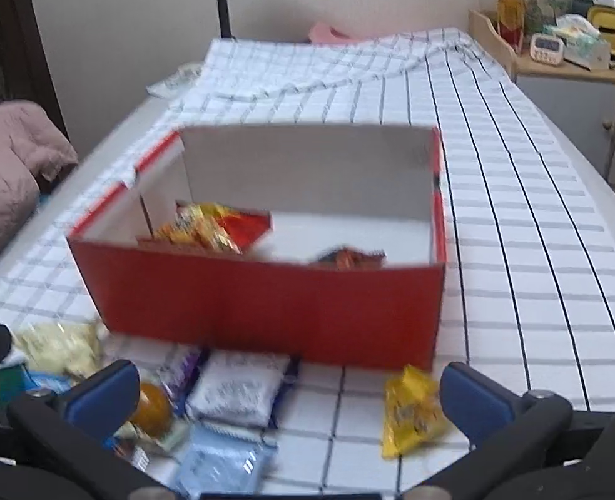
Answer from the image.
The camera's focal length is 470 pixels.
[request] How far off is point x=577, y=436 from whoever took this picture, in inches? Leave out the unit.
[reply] 3.0
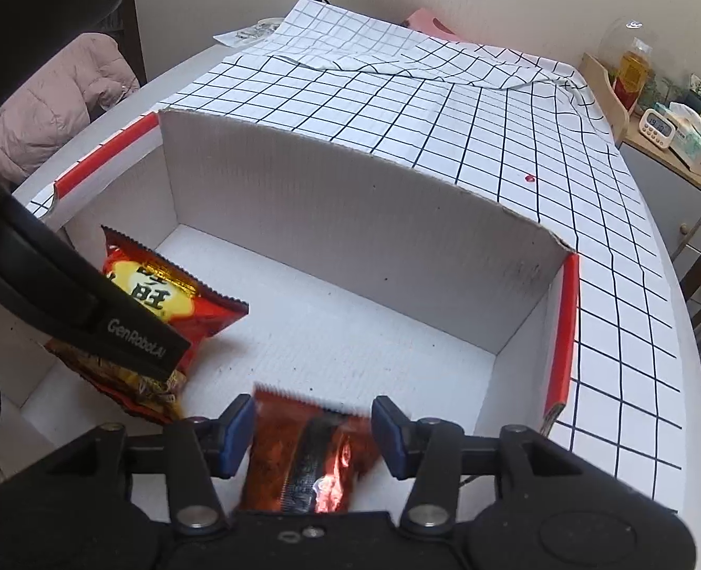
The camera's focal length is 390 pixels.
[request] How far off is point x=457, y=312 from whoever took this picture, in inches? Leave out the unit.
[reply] 9.9
